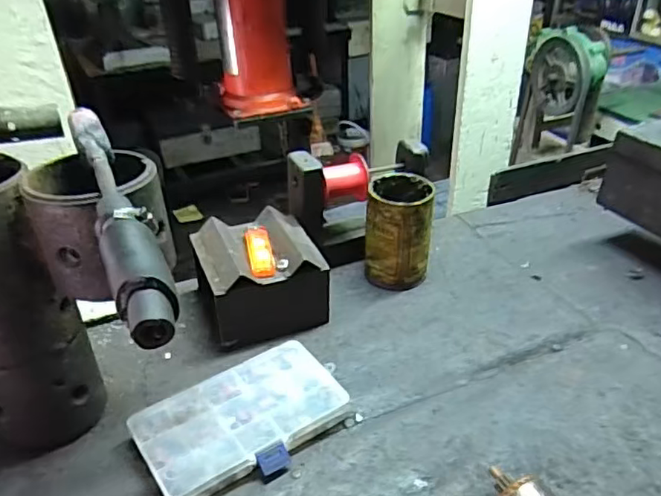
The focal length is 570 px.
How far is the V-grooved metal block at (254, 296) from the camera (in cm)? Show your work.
Endpoints: (198, 292), (330, 267)
Physical span: about 14.7 cm
Span in pixels = sqrt((330 - 198)^2 + (292 - 267)^2) = 134 px
Depth = focal length * physical span / span in pixels = 570 * 14.7 / 134 = 62.5 cm
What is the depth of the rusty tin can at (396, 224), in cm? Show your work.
Endpoints: (402, 172), (395, 291)
Physical span: about 14.0 cm
Span in pixels = sqrt((402 - 395)^2 + (291 - 172)^2) = 119 px
Depth = focal length * physical span / span in pixels = 570 * 14.0 / 119 = 67.1 cm
